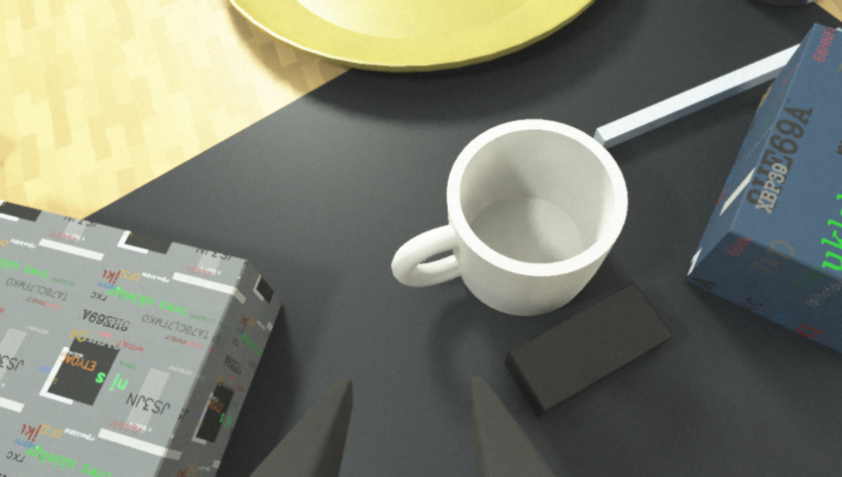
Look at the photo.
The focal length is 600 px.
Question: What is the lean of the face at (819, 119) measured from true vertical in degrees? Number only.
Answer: 90

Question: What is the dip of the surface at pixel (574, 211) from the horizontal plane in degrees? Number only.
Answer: 85

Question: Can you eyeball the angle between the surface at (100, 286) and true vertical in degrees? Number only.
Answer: 90

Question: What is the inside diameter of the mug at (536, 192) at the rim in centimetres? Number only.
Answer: 6

